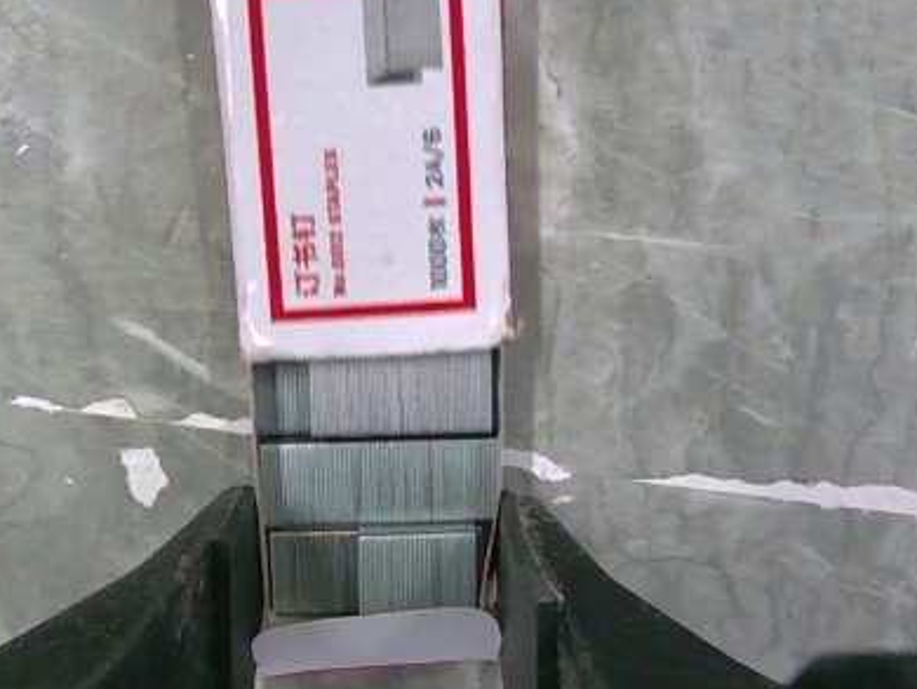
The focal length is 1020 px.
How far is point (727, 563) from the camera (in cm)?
15.9
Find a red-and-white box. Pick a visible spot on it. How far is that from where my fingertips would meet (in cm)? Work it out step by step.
Where the fingertips would meet: at (386, 516), depth ≈ 14.9 cm
Red-and-white box: at (367, 210), depth ≈ 13.3 cm
Forward = object depth − fingertip depth = 13.3 − 14.9 = -1.6 cm
Right of the fingertips ≈ -0.2 cm
Down from the fingertips ≈ -4.2 cm
Distance = √(forward² + right² + down²) = √((-1.6)² + (-0.2)² + (-4.2)²) = 4.5 cm
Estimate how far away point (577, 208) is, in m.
0.150
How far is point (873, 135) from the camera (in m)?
0.151
